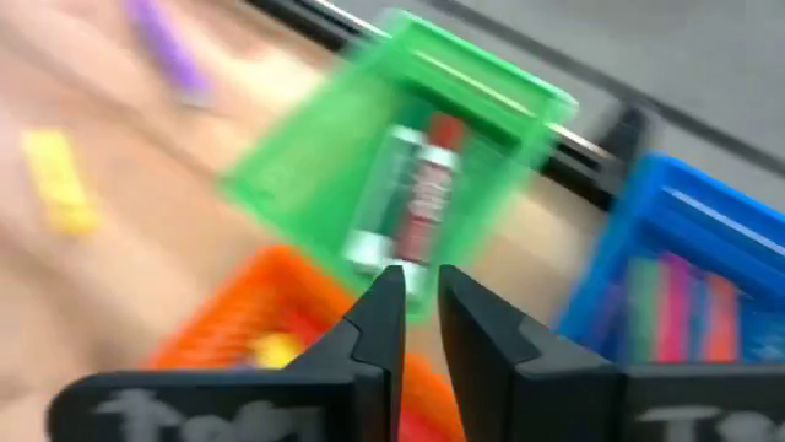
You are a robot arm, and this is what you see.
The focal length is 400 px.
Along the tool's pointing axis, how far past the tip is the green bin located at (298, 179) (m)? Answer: 0.120 m
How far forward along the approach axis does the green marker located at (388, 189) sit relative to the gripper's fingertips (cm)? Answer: 13.0 cm
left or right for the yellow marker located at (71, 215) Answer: left
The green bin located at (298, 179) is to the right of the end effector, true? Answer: no
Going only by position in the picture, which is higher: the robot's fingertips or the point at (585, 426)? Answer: the robot's fingertips
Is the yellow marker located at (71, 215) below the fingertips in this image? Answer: no
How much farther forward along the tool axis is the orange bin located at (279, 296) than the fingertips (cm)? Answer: 6.7 cm
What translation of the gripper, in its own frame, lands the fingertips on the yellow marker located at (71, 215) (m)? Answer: left: 0.203 m; down: 0.027 m; forward: 0.127 m
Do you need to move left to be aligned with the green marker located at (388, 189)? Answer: yes
